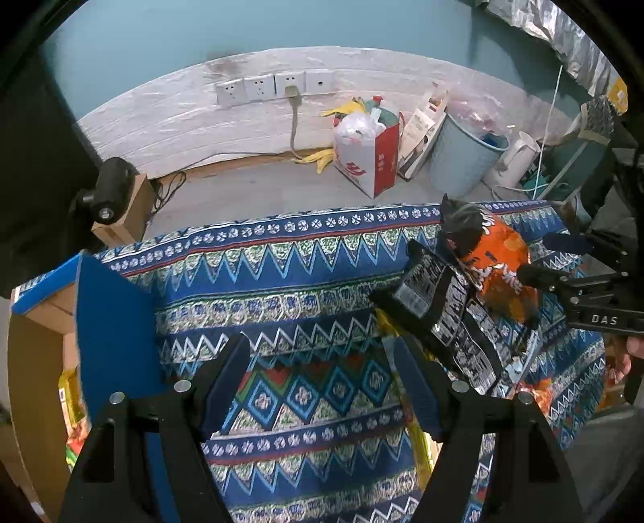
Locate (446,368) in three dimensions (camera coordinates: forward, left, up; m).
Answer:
(0.207, -0.124, -0.095)

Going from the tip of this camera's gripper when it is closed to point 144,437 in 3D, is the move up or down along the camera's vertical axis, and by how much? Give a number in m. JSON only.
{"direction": "down", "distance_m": 0.024}

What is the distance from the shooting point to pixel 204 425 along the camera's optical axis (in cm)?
6.0

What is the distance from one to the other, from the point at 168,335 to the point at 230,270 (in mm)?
93

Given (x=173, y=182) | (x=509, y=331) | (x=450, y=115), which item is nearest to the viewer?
(x=509, y=331)

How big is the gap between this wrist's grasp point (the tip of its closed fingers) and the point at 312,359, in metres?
0.097

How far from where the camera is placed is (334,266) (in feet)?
0.812

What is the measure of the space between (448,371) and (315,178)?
71.5cm

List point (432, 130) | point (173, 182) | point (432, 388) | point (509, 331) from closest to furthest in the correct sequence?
point (432, 388) → point (509, 331) → point (432, 130) → point (173, 182)

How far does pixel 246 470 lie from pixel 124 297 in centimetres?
19.0

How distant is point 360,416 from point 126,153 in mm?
970

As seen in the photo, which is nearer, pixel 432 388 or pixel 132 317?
pixel 432 388

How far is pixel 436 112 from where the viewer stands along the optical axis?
57.6 centimetres

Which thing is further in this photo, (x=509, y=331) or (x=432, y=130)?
(x=432, y=130)

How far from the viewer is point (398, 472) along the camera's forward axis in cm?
17.2

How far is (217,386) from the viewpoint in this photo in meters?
0.075

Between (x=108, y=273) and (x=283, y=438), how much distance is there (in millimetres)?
212

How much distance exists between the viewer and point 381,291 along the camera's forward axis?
19.3 centimetres

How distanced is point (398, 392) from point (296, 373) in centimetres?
10.1

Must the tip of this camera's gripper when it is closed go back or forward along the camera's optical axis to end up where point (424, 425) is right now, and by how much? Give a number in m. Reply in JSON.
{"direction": "back", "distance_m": 0.062}

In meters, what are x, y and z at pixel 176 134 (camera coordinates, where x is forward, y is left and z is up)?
(0.607, 0.460, 0.439)

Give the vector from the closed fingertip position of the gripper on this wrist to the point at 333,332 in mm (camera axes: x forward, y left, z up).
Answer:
(98, -13, -22)

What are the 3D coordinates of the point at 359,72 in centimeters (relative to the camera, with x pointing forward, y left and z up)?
(52.9, -11.3, 56.9)

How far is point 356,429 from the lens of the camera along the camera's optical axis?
0.634 feet

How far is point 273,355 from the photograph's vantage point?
0.692 ft

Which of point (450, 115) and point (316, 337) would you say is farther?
point (450, 115)

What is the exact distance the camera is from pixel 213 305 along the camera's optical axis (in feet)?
0.705
